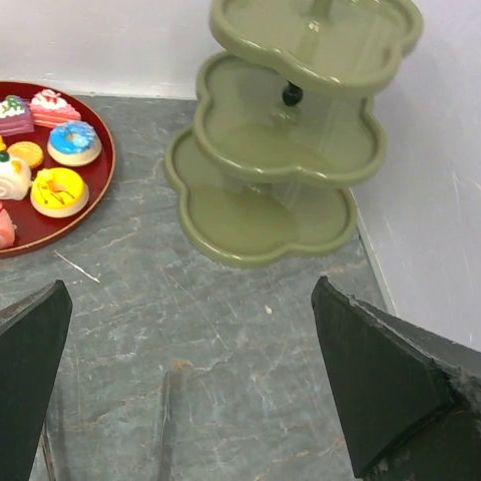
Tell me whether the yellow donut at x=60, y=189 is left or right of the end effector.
Easy: left.
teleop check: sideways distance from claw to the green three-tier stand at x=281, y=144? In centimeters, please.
For the green three-tier stand at x=281, y=144: 9 cm to the right.
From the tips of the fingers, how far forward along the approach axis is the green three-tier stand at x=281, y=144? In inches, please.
Estimated 12 in.
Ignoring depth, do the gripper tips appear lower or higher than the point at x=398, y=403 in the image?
The gripper tips are higher in the image.
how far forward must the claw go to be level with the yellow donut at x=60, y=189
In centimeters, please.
It's 30 cm.
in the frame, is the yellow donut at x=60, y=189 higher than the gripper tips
Yes.
